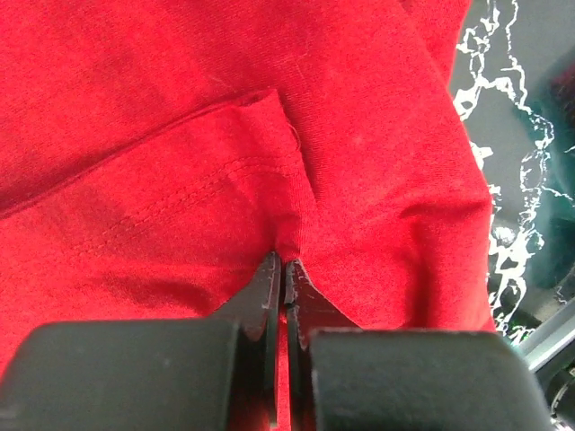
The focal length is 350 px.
(1) What's farther from the viewpoint: the spot at pixel (292, 38) or the spot at pixel (493, 273)?
(1) the spot at pixel (493, 273)
(2) the spot at pixel (292, 38)
Solution: 1
(2) What depth would a depth sensor at the camera report for the spot at pixel (553, 372)?
(1) 49.6 centimetres
(2) 29.6 centimetres
Solution: 2
(3) How far from the camera would you say the spot at pixel (477, 214) is?
(1) 9.7 centimetres
(2) 14.5 centimetres
Solution: 2
(4) distance from the spot at pixel (493, 273) to the spot at pixel (407, 220)?
(1) 5.1 centimetres
(2) 17.0 centimetres
(3) 11.4 centimetres
(4) 7.6 centimetres
Solution: 3
(5) Looking at this photo, what's the depth of the spot at pixel (22, 233)?
(1) 5.0 centimetres
(2) 2.3 centimetres
(3) 10.9 centimetres
(4) 1.1 centimetres
Solution: 3
(6) Please tell me whether the spot at pixel (407, 220) or the spot at pixel (79, 389) is farther from the camera.
(1) the spot at pixel (407, 220)
(2) the spot at pixel (79, 389)
Solution: 1
